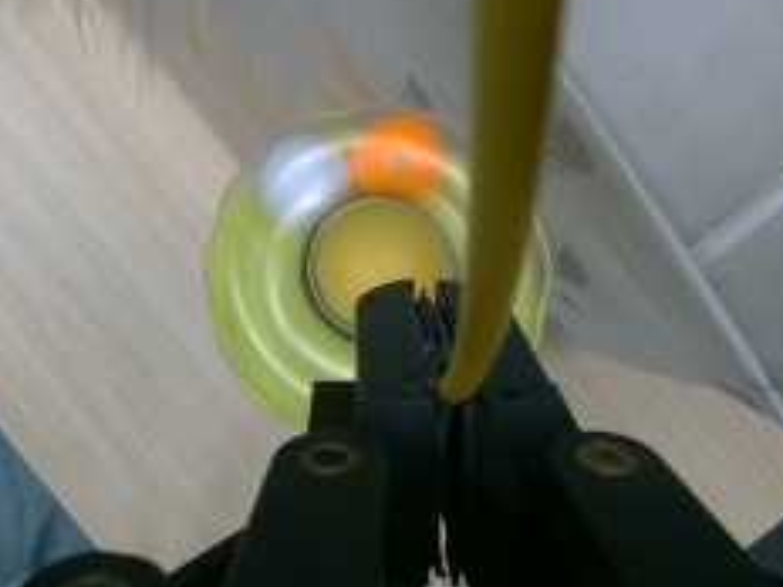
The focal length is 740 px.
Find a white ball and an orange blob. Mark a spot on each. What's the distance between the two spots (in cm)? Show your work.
White ball: pixel (305, 183), depth ≈ 16.2 cm
Orange blob: pixel (399, 153), depth ≈ 16.2 cm
Gap in the image plane ≈ 2.2 cm
Depth gap = 16.2 − 16.2 = 0.0 cm
Total distance = √(gap in the image plane² + depth gap²) = √(2.2² + 0.0²) = 2.2 cm
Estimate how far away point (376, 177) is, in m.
0.163
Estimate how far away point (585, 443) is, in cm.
7.6
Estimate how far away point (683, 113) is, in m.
0.398
